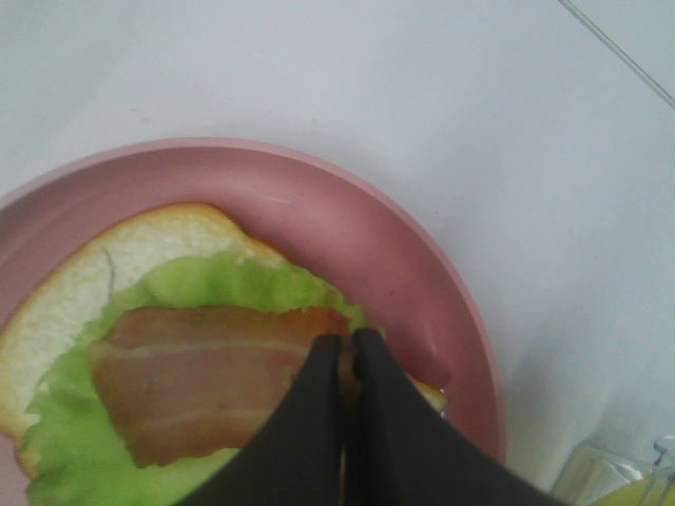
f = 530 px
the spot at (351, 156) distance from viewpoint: 217 millimeters.
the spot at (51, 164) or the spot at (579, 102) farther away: The spot at (579, 102).
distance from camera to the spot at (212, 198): 190 millimeters.
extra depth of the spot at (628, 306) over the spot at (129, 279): 76 millimeters.
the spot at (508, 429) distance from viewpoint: 227 millimeters.
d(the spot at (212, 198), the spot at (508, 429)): 157 millimeters.
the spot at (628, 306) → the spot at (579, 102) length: 97 millimeters.
